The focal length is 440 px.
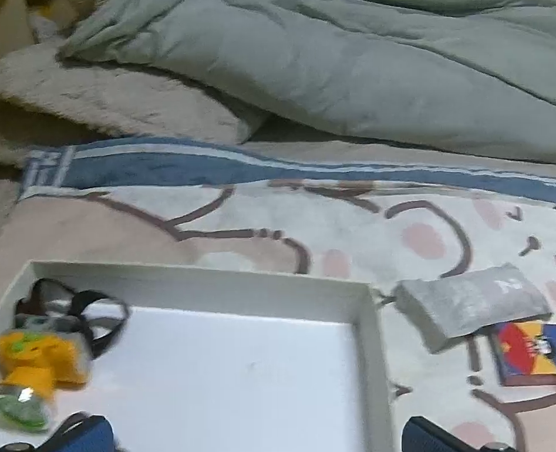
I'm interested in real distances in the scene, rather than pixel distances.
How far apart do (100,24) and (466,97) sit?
54.2cm

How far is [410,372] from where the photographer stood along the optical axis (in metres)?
0.343

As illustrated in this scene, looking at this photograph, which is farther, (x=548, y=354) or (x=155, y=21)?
(x=155, y=21)

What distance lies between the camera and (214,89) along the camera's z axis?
2.078ft

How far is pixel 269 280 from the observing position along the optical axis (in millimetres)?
367

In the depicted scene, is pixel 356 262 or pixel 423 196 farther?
pixel 423 196

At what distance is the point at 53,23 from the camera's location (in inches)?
36.90

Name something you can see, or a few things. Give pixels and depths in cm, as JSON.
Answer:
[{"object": "shallow white rectangular cardboard tray", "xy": [367, 335], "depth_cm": 35.3}]

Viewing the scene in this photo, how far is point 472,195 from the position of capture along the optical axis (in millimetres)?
488

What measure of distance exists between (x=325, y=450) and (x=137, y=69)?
0.518 meters

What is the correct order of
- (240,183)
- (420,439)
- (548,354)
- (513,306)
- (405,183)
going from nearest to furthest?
(420,439) → (548,354) → (513,306) → (405,183) → (240,183)

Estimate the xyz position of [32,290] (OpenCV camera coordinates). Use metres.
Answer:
(-0.222, 0.050, 0.352)

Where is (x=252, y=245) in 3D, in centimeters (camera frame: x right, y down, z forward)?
(-2.6, 2.0, 45.4)

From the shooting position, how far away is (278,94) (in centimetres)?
61.1

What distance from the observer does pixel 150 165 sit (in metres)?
0.531

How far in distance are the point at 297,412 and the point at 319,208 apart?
0.795ft

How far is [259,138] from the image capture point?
0.697 metres

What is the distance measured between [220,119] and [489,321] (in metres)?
0.438
